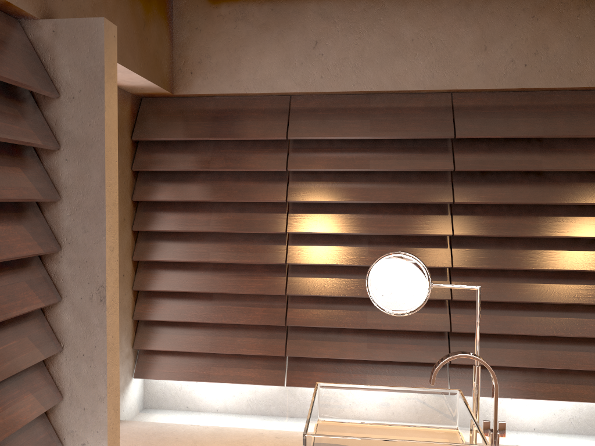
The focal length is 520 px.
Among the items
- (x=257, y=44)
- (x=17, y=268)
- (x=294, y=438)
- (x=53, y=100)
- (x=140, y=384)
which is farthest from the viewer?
(x=140, y=384)

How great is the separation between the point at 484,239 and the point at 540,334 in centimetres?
62

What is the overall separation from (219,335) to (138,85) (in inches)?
62.8

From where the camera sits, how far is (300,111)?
318 cm

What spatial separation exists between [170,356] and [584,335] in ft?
8.17

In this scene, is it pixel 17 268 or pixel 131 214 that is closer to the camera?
pixel 17 268

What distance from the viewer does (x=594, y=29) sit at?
115 inches

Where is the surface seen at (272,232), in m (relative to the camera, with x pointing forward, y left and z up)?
(3.14, 0.15, -0.06)

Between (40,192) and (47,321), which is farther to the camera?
(47,321)

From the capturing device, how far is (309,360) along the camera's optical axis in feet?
10.6

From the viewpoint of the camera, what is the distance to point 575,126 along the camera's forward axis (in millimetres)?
2915

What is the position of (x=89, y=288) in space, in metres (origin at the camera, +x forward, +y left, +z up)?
(1.93, 0.78, -0.24)

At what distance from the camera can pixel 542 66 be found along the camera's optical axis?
2.97 meters

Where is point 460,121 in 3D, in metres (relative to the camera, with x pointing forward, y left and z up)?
(3.01, -0.95, 0.59)

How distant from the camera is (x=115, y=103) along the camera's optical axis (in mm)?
1975

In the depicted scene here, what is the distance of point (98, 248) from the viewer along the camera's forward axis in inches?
75.5

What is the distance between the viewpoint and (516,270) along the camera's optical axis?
3.05m

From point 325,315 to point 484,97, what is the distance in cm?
162

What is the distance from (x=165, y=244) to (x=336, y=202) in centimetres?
111

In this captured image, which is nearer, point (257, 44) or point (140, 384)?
point (257, 44)

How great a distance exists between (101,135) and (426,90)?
1962 mm

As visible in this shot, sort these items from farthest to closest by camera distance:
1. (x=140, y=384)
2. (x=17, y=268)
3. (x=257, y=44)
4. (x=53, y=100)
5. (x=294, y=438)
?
(x=140, y=384) > (x=257, y=44) > (x=294, y=438) > (x=53, y=100) > (x=17, y=268)

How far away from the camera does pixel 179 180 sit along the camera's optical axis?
3.26m
